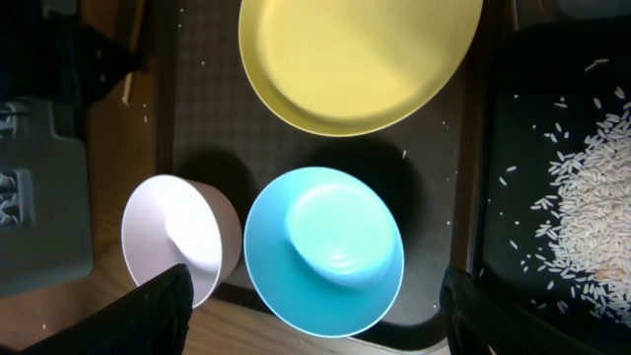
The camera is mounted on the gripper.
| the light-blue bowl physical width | 12.6cm. |
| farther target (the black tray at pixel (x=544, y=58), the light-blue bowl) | The light-blue bowl. |
